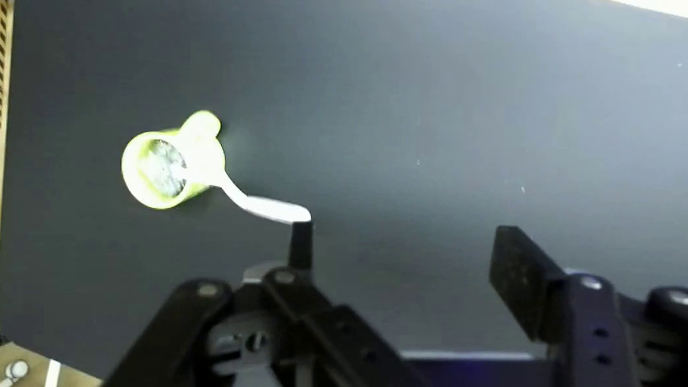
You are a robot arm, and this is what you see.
(1) Report the depth value at the brush handle at x=273, y=209.
Options: 33.7 inches | 16.9 inches
Solution: 16.9 inches
(2) Looking at this photo, what's the depth of pixel x=359, y=333?
Options: 6.6 inches | 3.7 inches
Solution: 3.7 inches
(3) Where along the depth axis is pixel x=118, y=93, counting from the camera?
Options: 24.6 inches | 12.1 inches | 5.9 inches
Solution: 24.6 inches
(4) What distance separates pixel x=255, y=93 from the camera?
Options: 35.0 inches | 23.3 inches
Solution: 23.3 inches
(5) Please report the distance between the lens and pixel x=121, y=93.
Options: 133.7 inches | 76.0 inches | 43.2 inches | 24.6 inches
Solution: 24.6 inches
(6) Find the depth of pixel x=82, y=46.
Options: 13.3 inches | 24.4 inches
Solution: 24.4 inches
